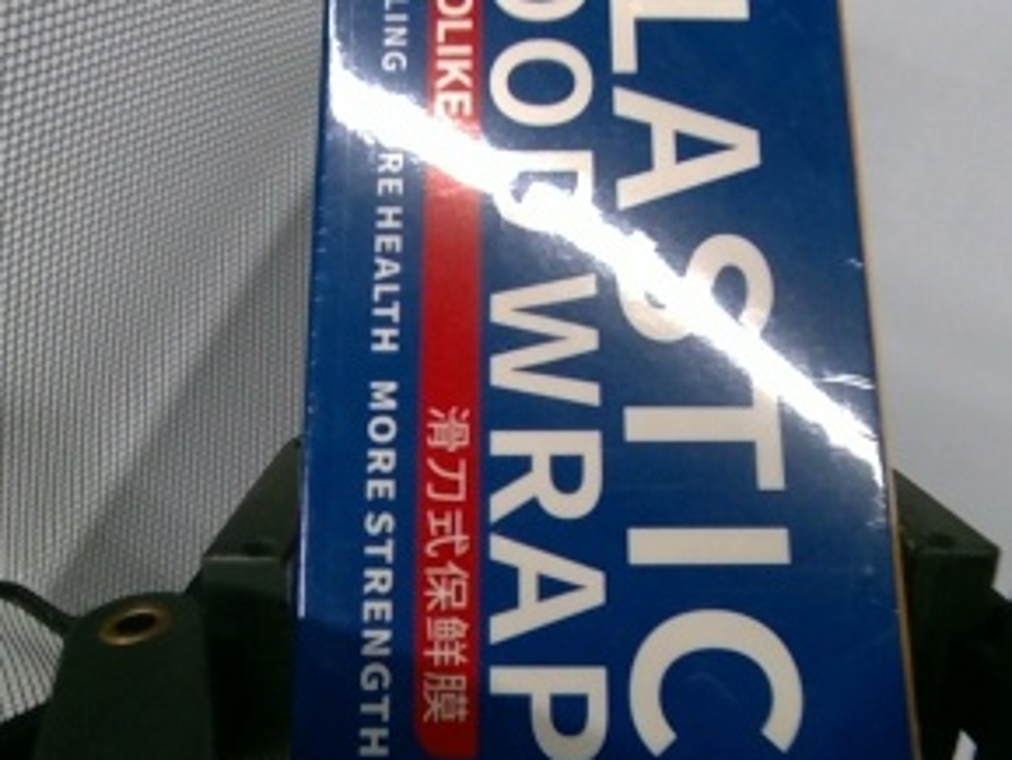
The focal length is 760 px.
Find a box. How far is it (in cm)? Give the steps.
Position in the image: (600, 422)
Edges: (306, 420), (880, 420)
Size in pixels = 880 - 306 = 574 px
True size ≈ 5.3 cm
Distance from the camera = focal length × true size / size in pixels = 760 × 5.3 / 574 = 7.0 cm
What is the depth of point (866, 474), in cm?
6.8
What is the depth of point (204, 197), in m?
0.339
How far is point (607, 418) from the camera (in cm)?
7.0
